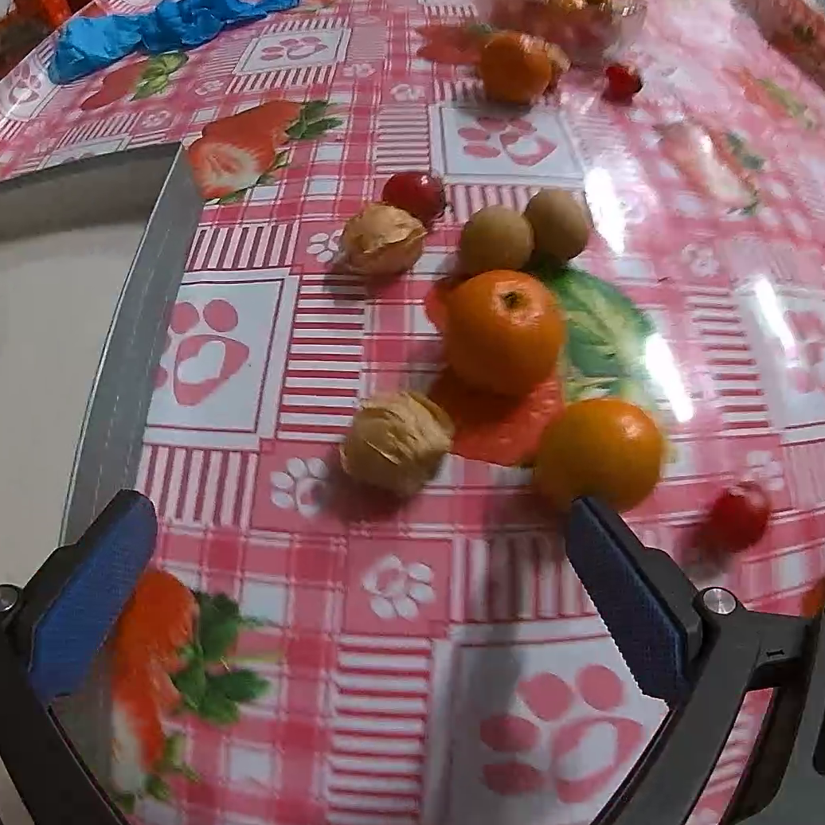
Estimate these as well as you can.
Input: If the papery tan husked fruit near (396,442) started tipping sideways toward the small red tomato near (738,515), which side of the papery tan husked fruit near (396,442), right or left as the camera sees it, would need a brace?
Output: right
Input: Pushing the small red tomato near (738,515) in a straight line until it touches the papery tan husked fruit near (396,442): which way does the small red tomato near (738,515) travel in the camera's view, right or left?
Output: left
